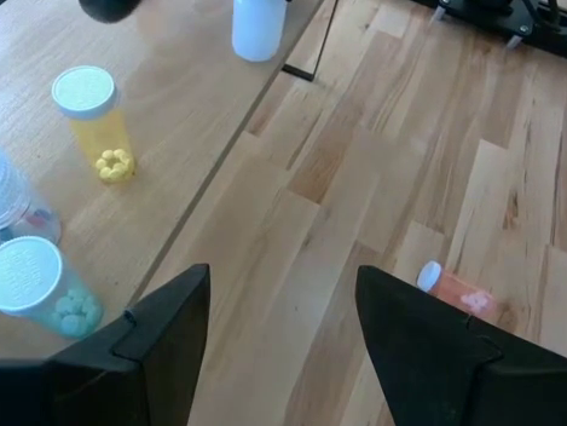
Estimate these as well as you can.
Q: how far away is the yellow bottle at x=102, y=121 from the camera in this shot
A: 6.6 inches.
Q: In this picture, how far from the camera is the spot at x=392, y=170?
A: 16.9 inches.
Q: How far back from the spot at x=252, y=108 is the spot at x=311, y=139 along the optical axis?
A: 7.1 inches.
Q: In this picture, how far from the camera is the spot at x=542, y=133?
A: 19.1 inches.
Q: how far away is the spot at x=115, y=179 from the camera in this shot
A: 8.2 inches.
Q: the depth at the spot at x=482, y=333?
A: 2.8 inches.
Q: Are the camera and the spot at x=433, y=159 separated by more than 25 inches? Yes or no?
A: No.
